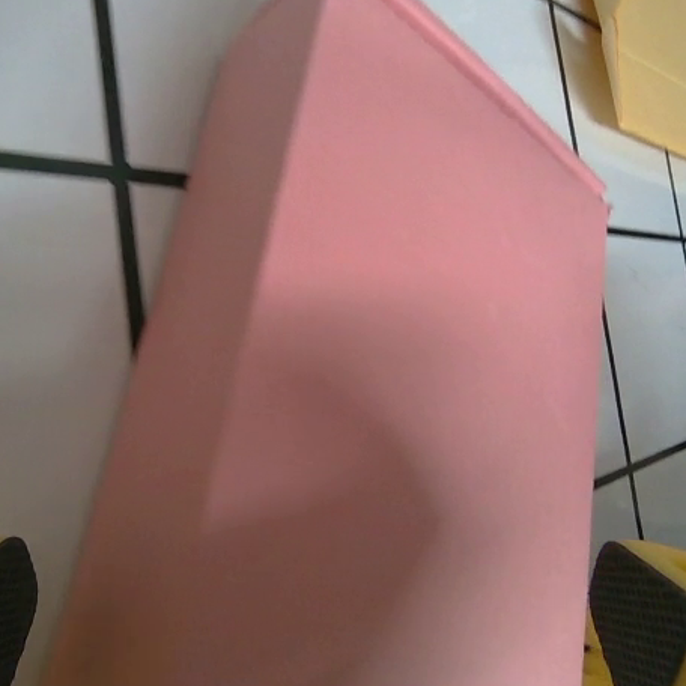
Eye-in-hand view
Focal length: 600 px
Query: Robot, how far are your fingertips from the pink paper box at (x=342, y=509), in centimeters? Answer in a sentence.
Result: The pink paper box at (x=342, y=509) lies roughly 1.0 cm from the fingertips.
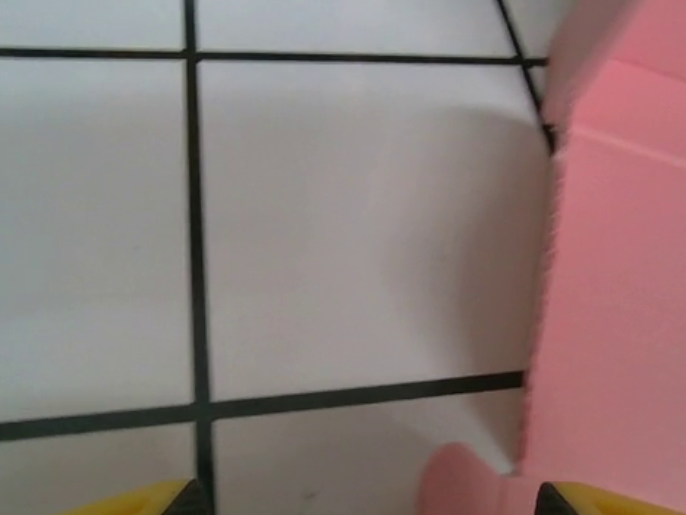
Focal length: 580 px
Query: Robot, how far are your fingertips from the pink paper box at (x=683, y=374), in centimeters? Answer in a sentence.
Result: The pink paper box at (x=683, y=374) lies roughly 9.2 cm from the fingertips.
